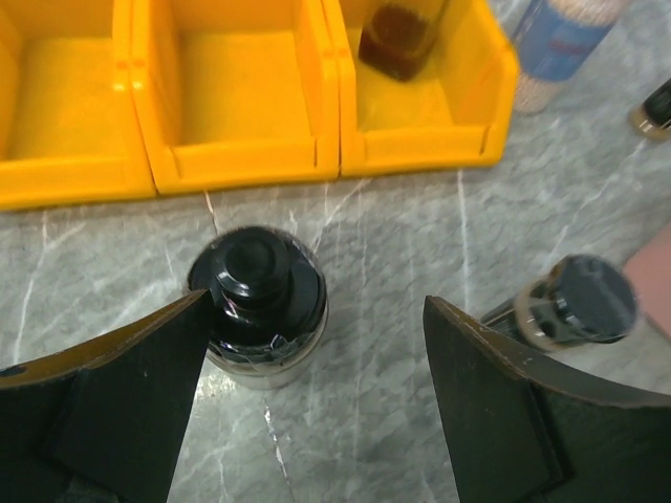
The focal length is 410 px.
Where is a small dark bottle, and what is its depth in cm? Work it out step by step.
Location: (583, 303)
Edge pixels: (538, 279), (585, 343)
Size in pixels = sqrt((585 - 538)^2 + (343 - 279)^2) = 79 px
Actual size ≈ 3.4 cm
Depth = focal length * actual size / size in pixels = 410 * 3.4 / 79 = 17.6 cm
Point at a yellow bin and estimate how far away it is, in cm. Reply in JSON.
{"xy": [236, 78], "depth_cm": 33.6}
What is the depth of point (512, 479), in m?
0.076
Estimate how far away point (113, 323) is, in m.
0.257
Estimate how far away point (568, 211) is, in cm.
32.3
